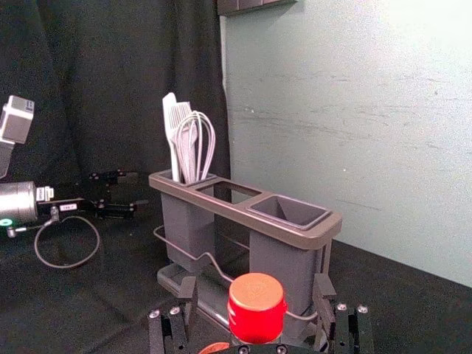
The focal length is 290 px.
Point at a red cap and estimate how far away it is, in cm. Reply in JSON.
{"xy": [256, 307], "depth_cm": 12.1}
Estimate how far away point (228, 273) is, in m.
0.44
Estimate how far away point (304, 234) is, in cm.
22.6
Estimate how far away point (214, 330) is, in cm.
33.2
